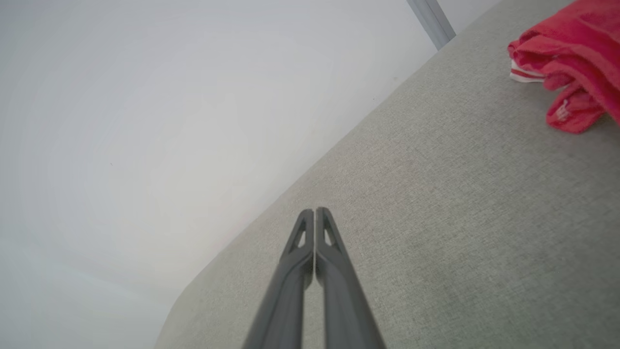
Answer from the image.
1. what depth is the spot at pixel x=529, y=218 at
Give it in m.
Roughly 0.144 m.
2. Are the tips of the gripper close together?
Yes, the two tips are nearly touching.
3. what depth is the garment at x=571, y=62 at
Give it in m.
Roughly 0.125 m.
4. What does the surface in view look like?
A plain gray, finely textured surface
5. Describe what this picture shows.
A gripper with two gray, pointed fingers is over a gray textured surface, with a crumpled red cloth at the upper right and a pale, plain background.
6. From where this photo was taken, how far away is the spot at pixel x=79, y=75? Give it in m.
Roughly 0.409 m.
7. distance camera the spot at pixel x=386, y=325
Give it in m.
Roughly 0.174 m.
